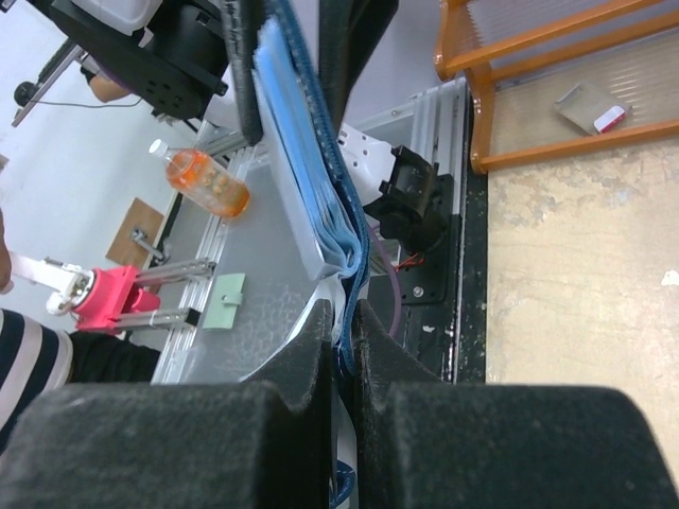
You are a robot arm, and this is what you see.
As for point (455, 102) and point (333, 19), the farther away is point (455, 102).
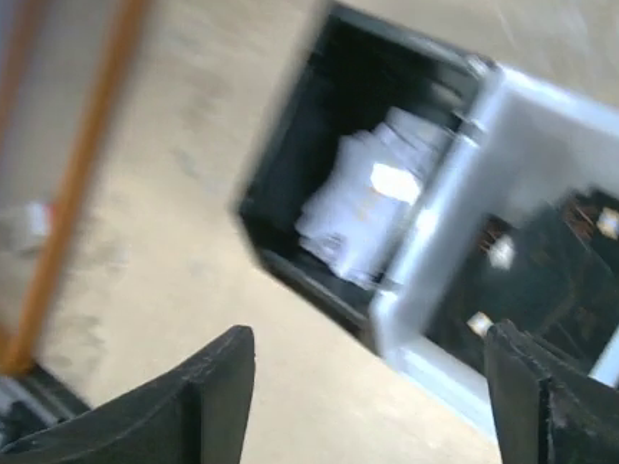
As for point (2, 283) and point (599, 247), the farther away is point (2, 283).
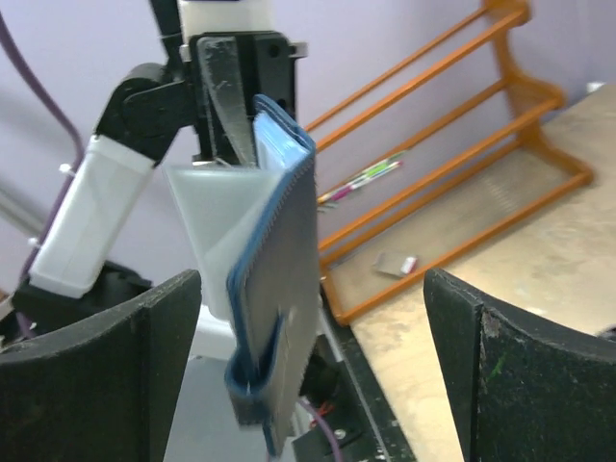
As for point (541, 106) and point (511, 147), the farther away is point (511, 147).
